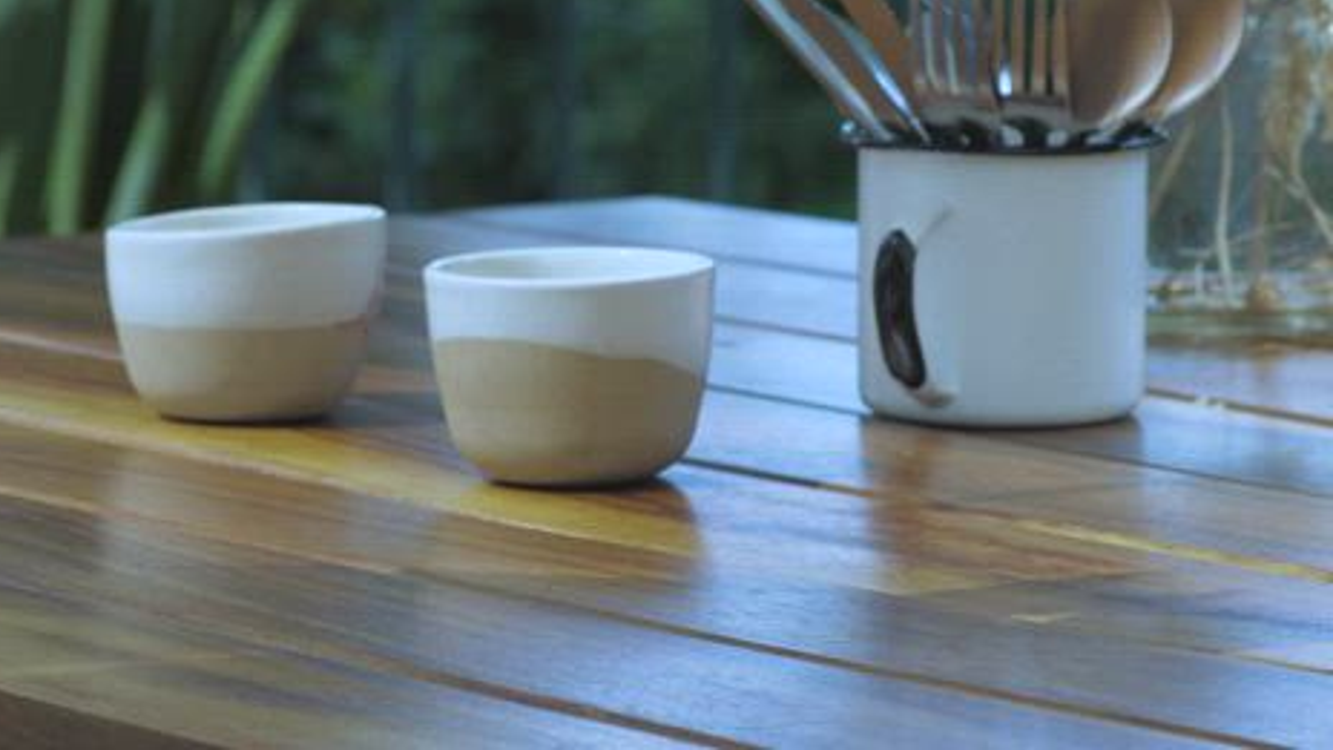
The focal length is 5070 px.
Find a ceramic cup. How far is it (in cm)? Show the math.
Location: (570, 360)
Opposite edges: (435, 360), (705, 357)
Size in the image = √((705 - 435)² + (360 - 357)²) = 270 px
Actual size ≈ 7.0 cm
Depth = focal length · actual size / size in the image = 5070 · 7.0 / 270 = 131.4 cm
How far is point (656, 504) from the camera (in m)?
1.310
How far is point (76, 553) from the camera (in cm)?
123.8
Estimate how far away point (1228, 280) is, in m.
1.610
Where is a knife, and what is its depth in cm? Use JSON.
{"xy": [771, 10], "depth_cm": 144.7}
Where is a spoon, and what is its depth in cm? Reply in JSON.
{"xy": [1202, 21], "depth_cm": 147.3}
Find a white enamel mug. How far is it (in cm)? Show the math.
Location: (1001, 285)
Opposite edges: (860, 283), (1144, 288)
Size in the image = √((1144 - 860)² + (288 - 283)²) = 284 px
Actual size ≈ 8.0 cm
Depth = focal length · actual size / size in the image = 5070 · 8.0 / 284 = 142.8 cm
